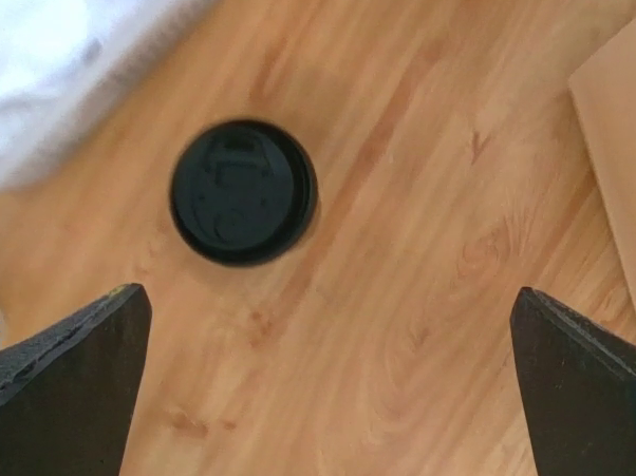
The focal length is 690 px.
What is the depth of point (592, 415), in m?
0.103
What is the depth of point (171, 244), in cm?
50.7
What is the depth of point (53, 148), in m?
0.484
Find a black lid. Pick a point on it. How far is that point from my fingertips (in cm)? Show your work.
Where the fingertips would meet: pixel (329, 308), depth ≈ 14.9 cm
Black lid: pixel (245, 189), depth ≈ 39.3 cm
Forward = object depth − fingertip depth = 39.3 − 14.9 = 24.4 cm
Right of the fingertips ≈ -4.9 cm
Down from the fingertips ≈ -3.7 cm
Distance = √(forward² + right² + down²) = √(24.4² + (-4.9)² + (-3.7)²) = 25.2 cm
